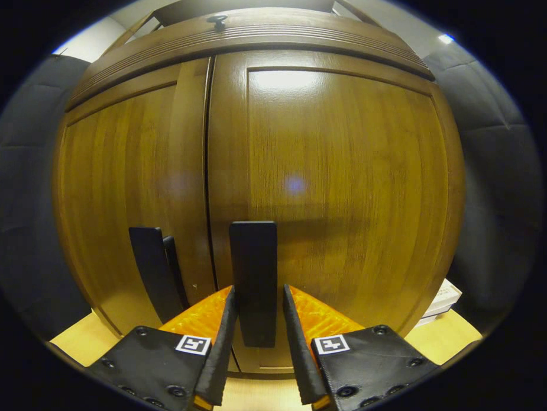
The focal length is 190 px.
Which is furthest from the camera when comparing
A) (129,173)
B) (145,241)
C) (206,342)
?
(129,173)

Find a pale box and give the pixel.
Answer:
(445, 296)

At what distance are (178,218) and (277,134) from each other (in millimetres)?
108

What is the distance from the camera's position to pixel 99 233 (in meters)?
0.143

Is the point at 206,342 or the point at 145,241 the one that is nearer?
the point at 206,342

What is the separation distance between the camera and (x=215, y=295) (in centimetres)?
11.9

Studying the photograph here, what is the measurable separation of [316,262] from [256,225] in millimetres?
71

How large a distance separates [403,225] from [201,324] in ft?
0.600

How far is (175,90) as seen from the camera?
0.413ft

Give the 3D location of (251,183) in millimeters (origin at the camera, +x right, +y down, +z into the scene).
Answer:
(-16, -18, 141)

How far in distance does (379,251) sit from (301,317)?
0.104 meters

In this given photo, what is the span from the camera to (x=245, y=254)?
11.9cm

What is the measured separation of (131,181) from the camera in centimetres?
13.9

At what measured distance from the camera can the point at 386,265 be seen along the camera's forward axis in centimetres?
15.4

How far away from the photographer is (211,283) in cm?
14.6

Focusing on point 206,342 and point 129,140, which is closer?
point 206,342

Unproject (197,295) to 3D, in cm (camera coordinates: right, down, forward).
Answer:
(-6.8, 9.4, 14.6)

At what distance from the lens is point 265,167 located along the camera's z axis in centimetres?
13.9
